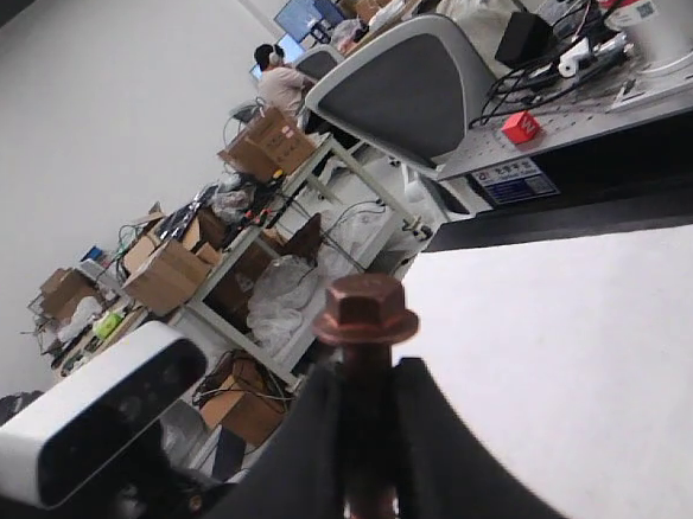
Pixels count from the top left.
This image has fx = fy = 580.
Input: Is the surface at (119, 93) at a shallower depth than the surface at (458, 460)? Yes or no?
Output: No.
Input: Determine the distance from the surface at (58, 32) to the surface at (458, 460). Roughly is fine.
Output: 17 ft.
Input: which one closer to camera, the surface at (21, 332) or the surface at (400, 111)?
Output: The surface at (400, 111).
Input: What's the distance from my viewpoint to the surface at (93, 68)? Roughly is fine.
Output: 15 ft.
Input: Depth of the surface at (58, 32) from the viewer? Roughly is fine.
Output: 14 ft.
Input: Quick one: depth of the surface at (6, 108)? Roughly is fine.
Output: 14 ft.
